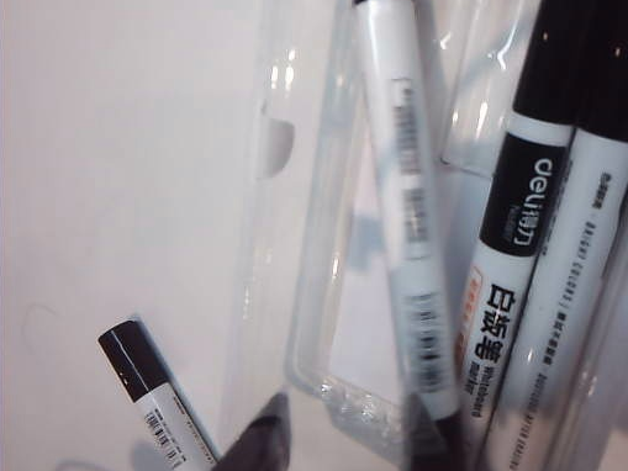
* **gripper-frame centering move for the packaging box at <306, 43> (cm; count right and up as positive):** [-2.1, 2.7]
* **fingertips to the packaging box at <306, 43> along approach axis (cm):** 10.2
